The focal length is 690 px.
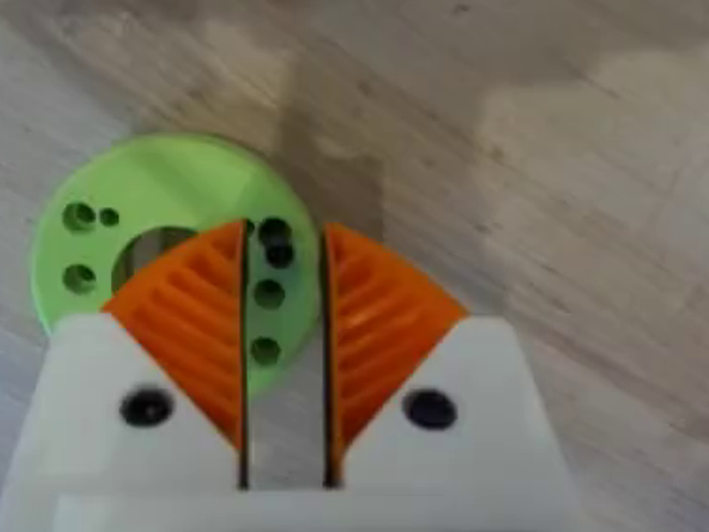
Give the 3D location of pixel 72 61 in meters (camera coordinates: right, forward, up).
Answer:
(-0.084, 0.196, 0.061)

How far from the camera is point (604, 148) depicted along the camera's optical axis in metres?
0.22

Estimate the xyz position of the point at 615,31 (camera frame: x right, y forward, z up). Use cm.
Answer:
(7.6, 21.0, 6.9)

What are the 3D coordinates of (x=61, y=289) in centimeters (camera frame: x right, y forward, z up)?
(-8.9, 20.0, -0.7)

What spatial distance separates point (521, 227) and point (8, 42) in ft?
0.55

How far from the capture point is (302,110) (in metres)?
0.21

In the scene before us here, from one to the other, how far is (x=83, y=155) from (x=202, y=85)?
0.04m

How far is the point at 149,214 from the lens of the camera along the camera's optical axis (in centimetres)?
19.5

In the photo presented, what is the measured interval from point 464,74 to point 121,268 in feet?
0.39

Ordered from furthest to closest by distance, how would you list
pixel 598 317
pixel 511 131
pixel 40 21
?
pixel 598 317, pixel 511 131, pixel 40 21

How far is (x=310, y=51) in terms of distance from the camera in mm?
202

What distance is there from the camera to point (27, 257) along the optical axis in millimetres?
216

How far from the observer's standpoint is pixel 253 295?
0.21 m

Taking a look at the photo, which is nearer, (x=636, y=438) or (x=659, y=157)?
(x=659, y=157)

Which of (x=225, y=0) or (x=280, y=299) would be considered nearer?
(x=225, y=0)

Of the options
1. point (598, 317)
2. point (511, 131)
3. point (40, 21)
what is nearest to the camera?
point (40, 21)

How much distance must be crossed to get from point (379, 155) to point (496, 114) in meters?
0.04

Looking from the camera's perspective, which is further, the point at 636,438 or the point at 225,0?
the point at 636,438

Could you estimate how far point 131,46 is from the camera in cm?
19.6

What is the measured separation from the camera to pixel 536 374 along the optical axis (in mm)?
247

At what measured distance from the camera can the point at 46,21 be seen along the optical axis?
19.1 cm

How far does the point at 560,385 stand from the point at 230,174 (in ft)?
0.45
